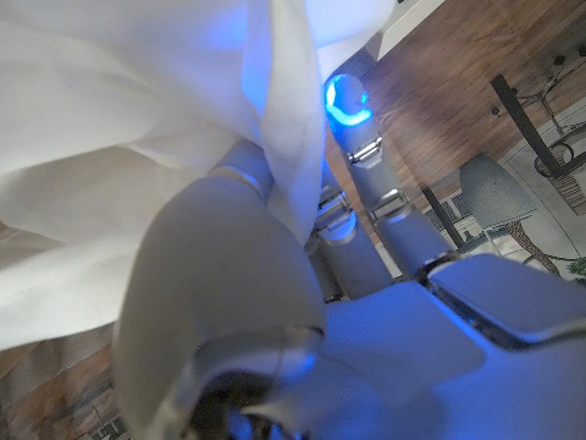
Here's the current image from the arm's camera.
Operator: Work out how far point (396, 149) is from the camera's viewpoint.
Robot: It's about 18.7in away.
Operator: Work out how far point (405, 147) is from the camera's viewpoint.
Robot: It's about 18.6in away.
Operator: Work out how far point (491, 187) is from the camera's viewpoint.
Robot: It's about 18.4in away.
